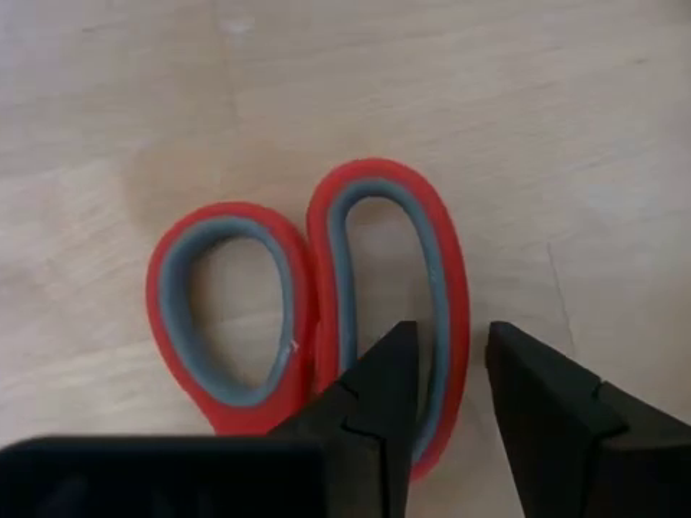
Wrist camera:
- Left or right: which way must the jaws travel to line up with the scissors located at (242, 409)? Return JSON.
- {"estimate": "left"}
